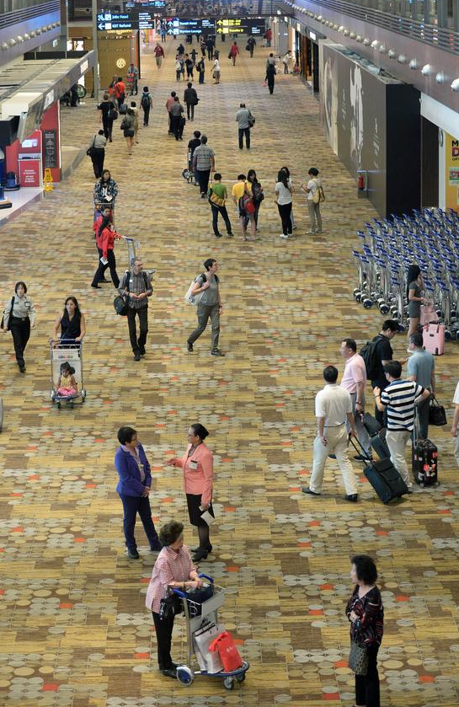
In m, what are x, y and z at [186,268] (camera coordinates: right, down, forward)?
(-0.72, -1.43, 21.97)

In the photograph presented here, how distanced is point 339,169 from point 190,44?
47.8 m

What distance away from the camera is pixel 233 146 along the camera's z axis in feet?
123

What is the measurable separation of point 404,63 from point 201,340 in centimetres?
1062

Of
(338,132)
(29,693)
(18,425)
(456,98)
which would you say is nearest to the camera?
(29,693)

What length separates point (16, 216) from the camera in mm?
27802

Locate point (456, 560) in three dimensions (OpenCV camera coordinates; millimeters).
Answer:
(1787, 1635, 10323)

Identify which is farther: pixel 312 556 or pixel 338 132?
pixel 338 132

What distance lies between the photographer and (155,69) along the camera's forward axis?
2547 inches

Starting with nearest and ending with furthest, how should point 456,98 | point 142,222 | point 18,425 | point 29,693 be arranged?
point 29,693
point 18,425
point 456,98
point 142,222

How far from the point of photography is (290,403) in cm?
1462

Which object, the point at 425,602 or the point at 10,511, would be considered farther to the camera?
the point at 10,511

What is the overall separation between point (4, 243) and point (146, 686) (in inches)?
672

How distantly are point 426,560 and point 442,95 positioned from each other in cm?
1259

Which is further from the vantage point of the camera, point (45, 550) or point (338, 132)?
point (338, 132)

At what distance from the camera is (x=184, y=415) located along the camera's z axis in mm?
14241

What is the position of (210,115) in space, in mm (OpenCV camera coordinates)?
(-650, -8333, 45700)

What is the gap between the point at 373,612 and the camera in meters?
7.84

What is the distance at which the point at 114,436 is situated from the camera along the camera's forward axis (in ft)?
44.5

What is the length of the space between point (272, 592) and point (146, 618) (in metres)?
1.01

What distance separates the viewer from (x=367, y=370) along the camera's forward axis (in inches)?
512

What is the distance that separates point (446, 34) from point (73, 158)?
661 inches

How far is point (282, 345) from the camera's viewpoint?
1703 centimetres
